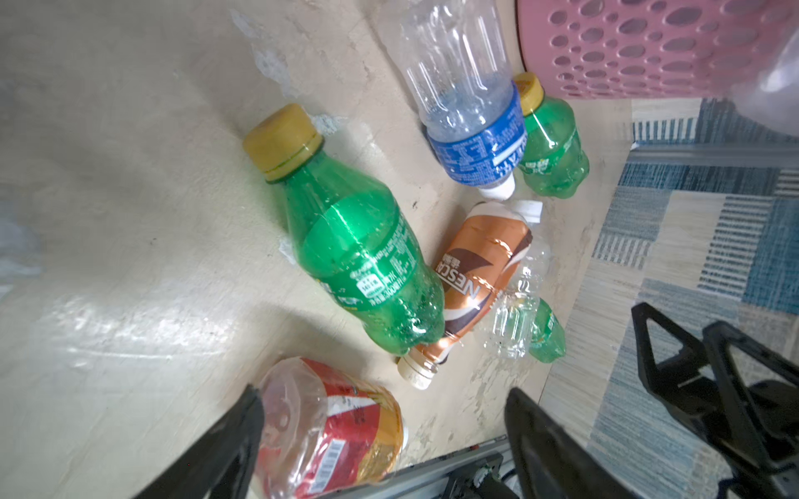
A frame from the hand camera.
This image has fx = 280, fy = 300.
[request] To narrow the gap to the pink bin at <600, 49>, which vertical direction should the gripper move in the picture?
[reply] up
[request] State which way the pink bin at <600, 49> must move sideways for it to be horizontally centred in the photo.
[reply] left
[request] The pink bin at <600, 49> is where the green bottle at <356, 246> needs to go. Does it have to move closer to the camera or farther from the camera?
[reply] farther
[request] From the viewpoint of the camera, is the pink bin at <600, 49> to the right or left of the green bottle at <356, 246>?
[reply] right
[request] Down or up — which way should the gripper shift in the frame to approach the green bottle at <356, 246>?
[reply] up
